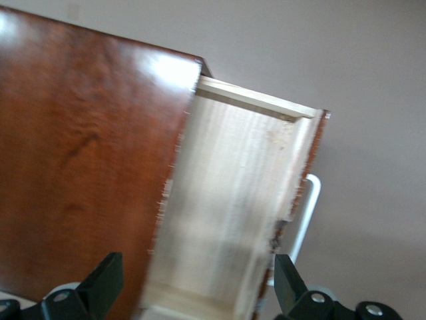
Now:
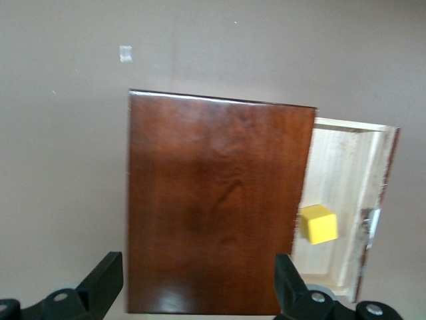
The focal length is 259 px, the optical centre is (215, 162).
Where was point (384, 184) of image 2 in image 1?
[299, 186]
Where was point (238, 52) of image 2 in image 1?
[187, 24]
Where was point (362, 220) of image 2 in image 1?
[273, 235]
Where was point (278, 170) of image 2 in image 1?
[143, 129]
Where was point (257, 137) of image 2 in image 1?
[122, 83]
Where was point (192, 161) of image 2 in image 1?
[45, 98]
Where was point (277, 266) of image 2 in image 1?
on the gripper
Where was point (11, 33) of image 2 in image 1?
out of view
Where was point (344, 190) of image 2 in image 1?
[267, 195]
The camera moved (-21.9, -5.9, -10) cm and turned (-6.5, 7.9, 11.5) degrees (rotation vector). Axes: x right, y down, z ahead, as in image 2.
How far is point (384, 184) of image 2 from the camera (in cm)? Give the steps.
Match in image 1: (299, 186)
Lens distortion: small
Corrected for the turn = (299, 186) rotated by (6.5, -7.9, -11.5) degrees = (261, 143)
Parallax in x = 261 - 384 = -123 px
Pixels from centre = 261 - 215 = 46 px
Depth = (focal length · move right - pixels from centre · move ahead) / parallax = (259 · (-21.9) - 46 · (-10)) / (-123) = (-5672.1 - (-460)) / (-123) = -5212.1 / (-123) = 42.4 cm
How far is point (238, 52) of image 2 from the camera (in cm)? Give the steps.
Match in image 1: (187, 24)
Lens distortion: small
Corrected for the turn = (187, 24) rotated by (6.5, -7.9, -11.5) degrees = (114, -8)
Parallax in x = 114 - 238 = -124 px
Pixels from centre = 114 - 215 = -101 px
Depth = (focal length · move right - pixels from centre · move ahead) / parallax = (259 · (-21.9) - (-101) · (-10)) / (-124) = (-5672.1 - 1010) / (-124) = -6682.1 / (-124) = 53.9 cm
